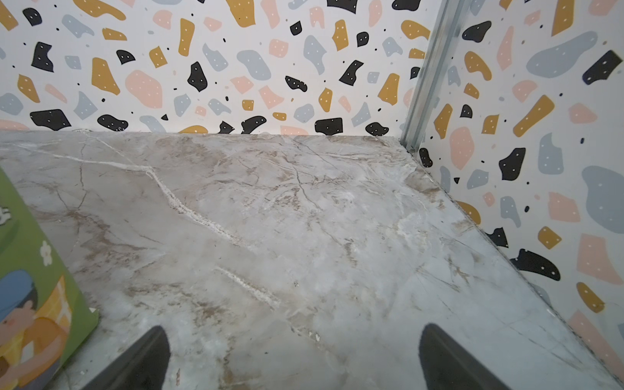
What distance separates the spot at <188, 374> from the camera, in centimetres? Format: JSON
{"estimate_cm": 16.7}
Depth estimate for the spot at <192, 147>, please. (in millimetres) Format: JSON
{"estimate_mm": 399}
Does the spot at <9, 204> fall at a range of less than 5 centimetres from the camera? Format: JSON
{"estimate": false}
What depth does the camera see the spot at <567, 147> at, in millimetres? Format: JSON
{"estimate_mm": 294}
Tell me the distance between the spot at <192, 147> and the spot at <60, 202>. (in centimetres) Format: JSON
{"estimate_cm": 17.6}
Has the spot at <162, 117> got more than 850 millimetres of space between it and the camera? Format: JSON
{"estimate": false}
